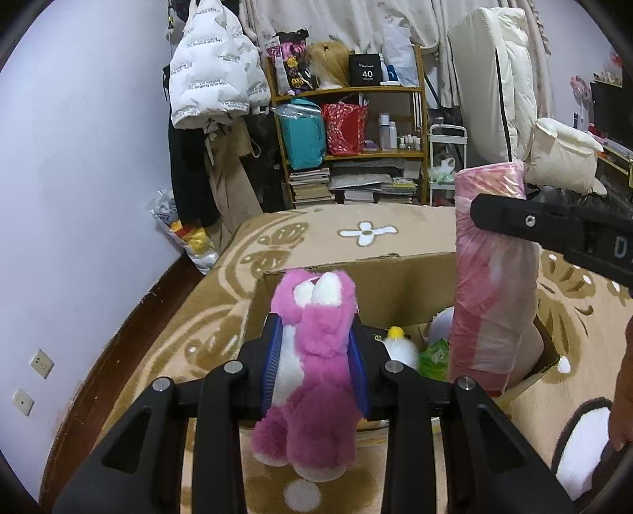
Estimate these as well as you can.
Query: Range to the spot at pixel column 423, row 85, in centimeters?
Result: About 79.8cm
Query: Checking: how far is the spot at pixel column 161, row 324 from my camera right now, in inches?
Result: About 39.4in
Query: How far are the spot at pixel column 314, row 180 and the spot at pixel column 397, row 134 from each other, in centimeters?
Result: About 51.0cm
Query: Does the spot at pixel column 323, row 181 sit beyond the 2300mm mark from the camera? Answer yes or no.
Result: No
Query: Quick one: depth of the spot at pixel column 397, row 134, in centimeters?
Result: About 109.4cm
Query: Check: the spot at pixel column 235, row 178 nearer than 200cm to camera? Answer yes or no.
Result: Yes
